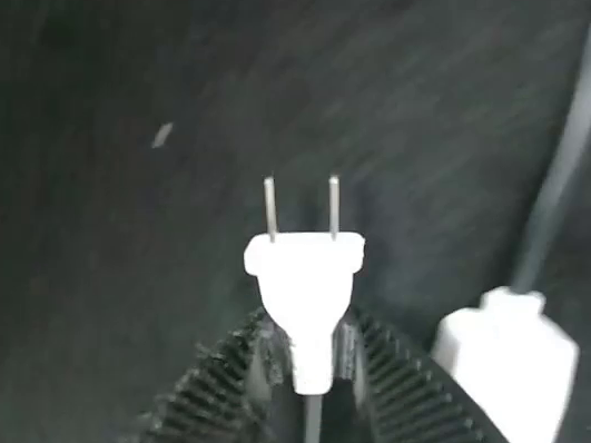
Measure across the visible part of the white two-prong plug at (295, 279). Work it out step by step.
Actual size ≈ 2.4 cm
Edges: (245, 267), (350, 293)
Size in the image = √((350 − 245)² + (293 − 267)²) = 108 px
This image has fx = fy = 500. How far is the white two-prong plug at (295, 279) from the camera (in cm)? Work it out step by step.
Distance = focal length × actual size ÷ size in the image = 500 × 2.4 ÷ 108 = 11.1 cm
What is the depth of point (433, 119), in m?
0.118
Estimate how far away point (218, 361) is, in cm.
10.3
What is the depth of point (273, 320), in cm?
11.6
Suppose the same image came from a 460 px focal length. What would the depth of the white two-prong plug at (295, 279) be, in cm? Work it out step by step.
Distance = focal length × actual size ÷ size in the image = 460 × 2.4 ÷ 108 = 10.2 cm
